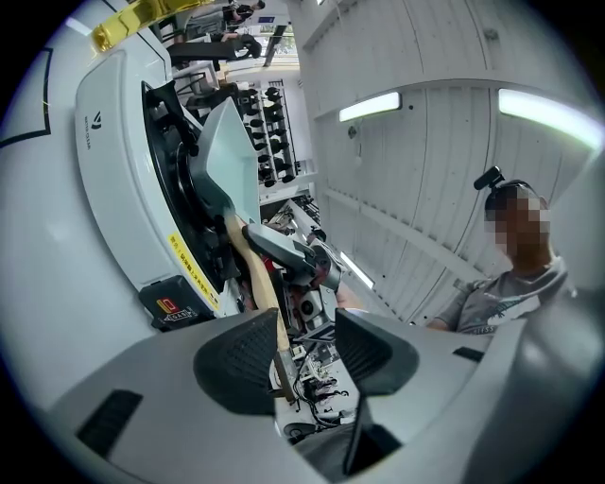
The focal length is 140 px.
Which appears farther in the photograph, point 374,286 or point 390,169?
point 374,286

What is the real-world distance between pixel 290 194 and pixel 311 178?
2348mm

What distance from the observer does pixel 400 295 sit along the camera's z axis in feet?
8.01

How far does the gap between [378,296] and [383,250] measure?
1.30m

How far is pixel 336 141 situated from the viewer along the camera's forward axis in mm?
2710

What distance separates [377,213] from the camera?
2343mm

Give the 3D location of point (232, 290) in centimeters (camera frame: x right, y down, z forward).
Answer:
(-9.2, 6.2, 17.1)

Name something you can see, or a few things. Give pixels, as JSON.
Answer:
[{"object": "handle", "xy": [257, 274]}]

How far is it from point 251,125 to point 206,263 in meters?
3.06

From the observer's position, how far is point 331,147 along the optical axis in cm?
296.8

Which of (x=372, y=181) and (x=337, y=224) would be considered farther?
(x=337, y=224)

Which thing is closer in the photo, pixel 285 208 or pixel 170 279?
pixel 170 279

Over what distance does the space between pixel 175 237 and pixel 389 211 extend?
2645 mm

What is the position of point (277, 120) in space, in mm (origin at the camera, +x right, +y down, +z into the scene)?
(-478, -2389, 2253)

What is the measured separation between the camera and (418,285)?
1.96 metres

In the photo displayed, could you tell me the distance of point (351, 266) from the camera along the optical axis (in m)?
3.17

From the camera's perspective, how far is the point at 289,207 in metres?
6.25

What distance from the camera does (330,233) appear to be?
472.6 centimetres
